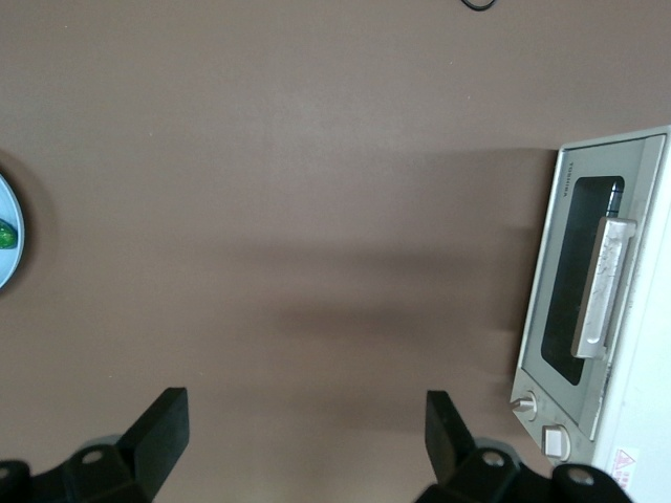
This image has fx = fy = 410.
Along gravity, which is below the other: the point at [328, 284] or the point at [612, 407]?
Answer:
point at [328, 284]
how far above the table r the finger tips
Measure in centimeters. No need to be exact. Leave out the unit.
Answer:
41
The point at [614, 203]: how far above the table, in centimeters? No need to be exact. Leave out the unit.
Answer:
15
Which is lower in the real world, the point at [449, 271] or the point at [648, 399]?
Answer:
point at [449, 271]
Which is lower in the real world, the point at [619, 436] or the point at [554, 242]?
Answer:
point at [554, 242]
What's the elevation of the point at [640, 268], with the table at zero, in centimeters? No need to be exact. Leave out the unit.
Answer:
21
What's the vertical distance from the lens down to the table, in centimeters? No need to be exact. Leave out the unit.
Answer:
55
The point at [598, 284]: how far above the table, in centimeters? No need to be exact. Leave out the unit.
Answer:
19
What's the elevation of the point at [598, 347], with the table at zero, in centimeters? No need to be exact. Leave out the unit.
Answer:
19
